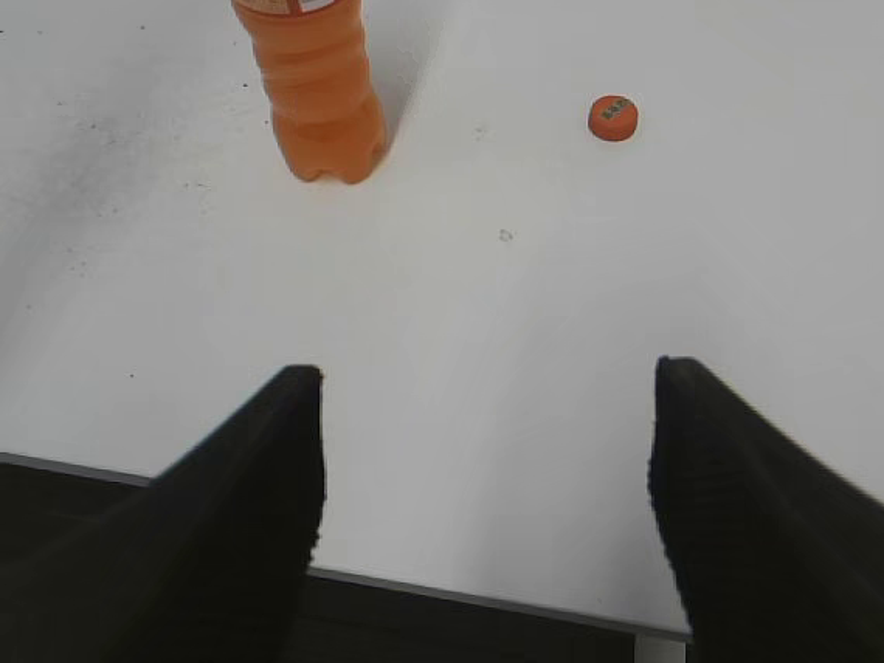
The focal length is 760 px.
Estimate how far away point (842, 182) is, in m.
0.461
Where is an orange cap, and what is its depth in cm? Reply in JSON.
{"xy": [614, 113], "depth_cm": 46.2}
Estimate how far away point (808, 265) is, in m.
0.423
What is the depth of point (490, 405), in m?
0.369
